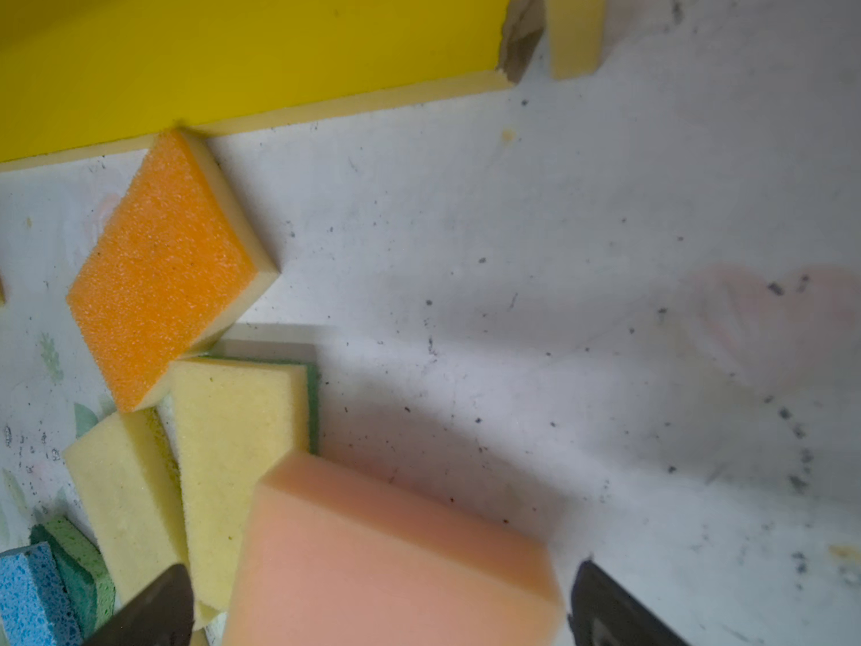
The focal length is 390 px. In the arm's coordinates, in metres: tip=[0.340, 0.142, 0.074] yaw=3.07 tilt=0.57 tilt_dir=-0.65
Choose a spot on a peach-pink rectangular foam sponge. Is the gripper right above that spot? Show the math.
Peach-pink rectangular foam sponge: pixel (389, 591)
Where the gripper would land: (452, 480)
Offset right in the picture ~ -0.008 m
Offset up in the picture ~ -0.021 m
Picture right, in the arm's axes = (cos(yaw), sin(yaw)) = (cos(3.07), sin(3.07)) = (-0.997, 0.072)
Picture up, in the arm's axes = (-sin(yaw), cos(yaw)) = (-0.072, -0.997)
Move = offset right * picture right + offset up * picture up = -0.008 * (-0.997, 0.072) + (-0.021) * (-0.072, -0.997) = (0.009, 0.020) m
Target = tip + move = (0.340, 0.142) + (0.009, 0.020) = (0.349, 0.162) m
Distance to move = sqrt(0.009**2 + 0.020**2) = 0.022 m
Lined up (within 0.02 m)? 0.022 >= 0.02, so no
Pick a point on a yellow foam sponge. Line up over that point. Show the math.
Yellow foam sponge: pixel (121, 467)
Where the gripper would land: (452, 480)
Offset right in the picture ~ -0.176 m
Offset up in the picture ~ -0.021 m (measured parallel to the ground, though from here the point appears above the landing spot)
Picture right, in the arm's axes = (cos(yaw), sin(yaw)) = (cos(3.07), sin(3.07)) = (-0.997, 0.072)
Picture up, in the arm's axes = (-sin(yaw), cos(yaw)) = (-0.072, -0.997)
Move = offset right * picture right + offset up * picture up = -0.176 * (-0.997, 0.072) + (-0.021) * (-0.072, -0.997) = (0.177, 0.008) m
Target = tip + move = (0.340, 0.142) + (0.177, 0.008) = (0.517, 0.150) m
Distance to move = sqrt(0.177**2 + 0.008**2) = 0.177 m
Lined up to begin with (within 0.02 m)? 0.177 >= 0.02, so no
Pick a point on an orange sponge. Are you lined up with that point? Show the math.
Orange sponge: pixel (179, 268)
Where the gripper would land: (452, 480)
Offset right in the picture ~ -0.117 m
Offset up in the picture ~ 0.076 m
Picture right, in the arm's axes = (cos(yaw), sin(yaw)) = (cos(3.07), sin(3.07)) = (-0.997, 0.072)
Picture up, in the arm's axes = (-sin(yaw), cos(yaw)) = (-0.072, -0.997)
Move = offset right * picture right + offset up * picture up = -0.117 * (-0.997, 0.072) + 0.076 * (-0.072, -0.997) = (0.111, -0.084) m
Target = tip + move = (0.340, 0.142) + (0.111, -0.084) = (0.451, 0.058) m
Distance to move = sqrt(0.111**2 + (-0.084)**2) = 0.139 m
Lined up (within 0.02 m)? 0.139 >= 0.02, so no
